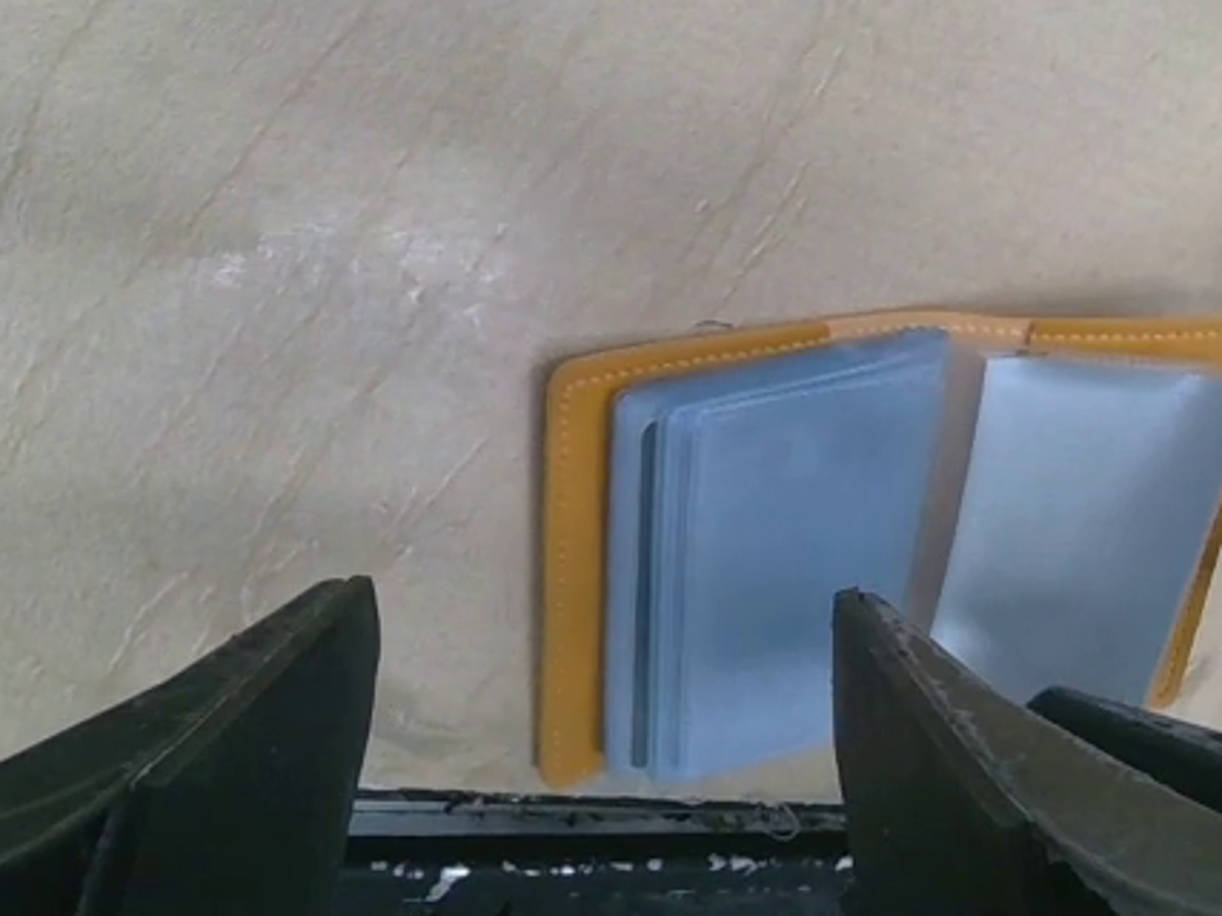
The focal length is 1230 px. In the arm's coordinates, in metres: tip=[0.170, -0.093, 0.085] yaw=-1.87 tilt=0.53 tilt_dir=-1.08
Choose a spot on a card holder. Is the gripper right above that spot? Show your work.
Card holder: at (1157, 353)
Where the gripper would land: (444, 352)
Error right in the picture ≈ 0.144 m
Error up in the picture ≈ -0.016 m
Picture right, in the arm's axes = (cos(yaw), sin(yaw)) = (cos(-1.87), sin(-1.87)) = (-0.295, -0.956)
Picture up, in the arm's axes = (-sin(yaw), cos(yaw)) = (0.956, -0.295)
Move = error right * picture right + error up * picture up = 0.144 * (-0.295, -0.956) + (-0.016) * (0.956, -0.295) = (-0.058, -0.133) m
New position = tip + move = (0.170, -0.093) + (-0.058, -0.133) = (0.112, -0.226) m
Length of the move = sqrt((-0.058)^2 + (-0.133)^2) = 0.145 m
Lined up (within 0.02 m)? 0.145 >= 0.02, so no
